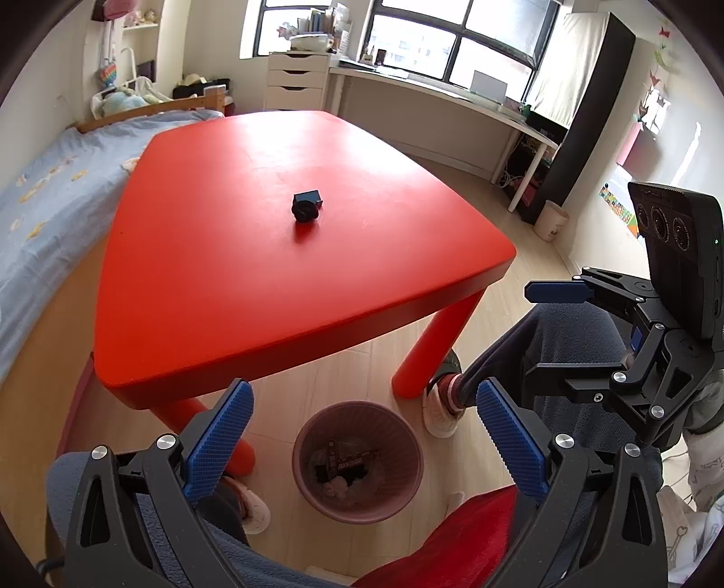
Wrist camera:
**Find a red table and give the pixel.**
(253,253)

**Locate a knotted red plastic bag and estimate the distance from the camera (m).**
The camera can't see the knotted red plastic bag from here.

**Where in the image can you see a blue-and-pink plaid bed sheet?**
I don't see a blue-and-pink plaid bed sheet.

